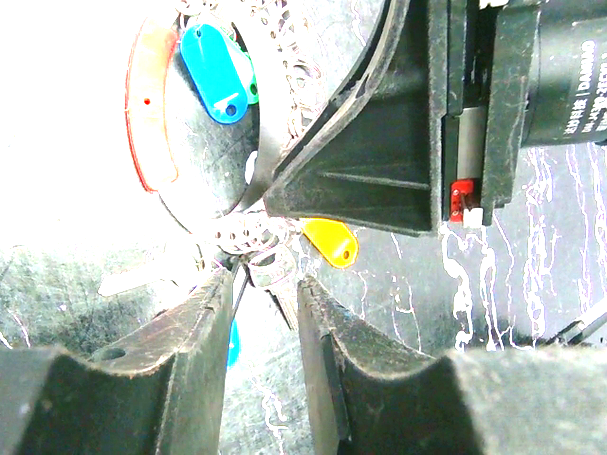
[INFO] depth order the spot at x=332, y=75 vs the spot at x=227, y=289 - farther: the spot at x=332, y=75
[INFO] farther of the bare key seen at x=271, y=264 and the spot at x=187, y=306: the bare key seen at x=271, y=264
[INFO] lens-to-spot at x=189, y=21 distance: 8 inches
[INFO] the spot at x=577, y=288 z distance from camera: 17 inches
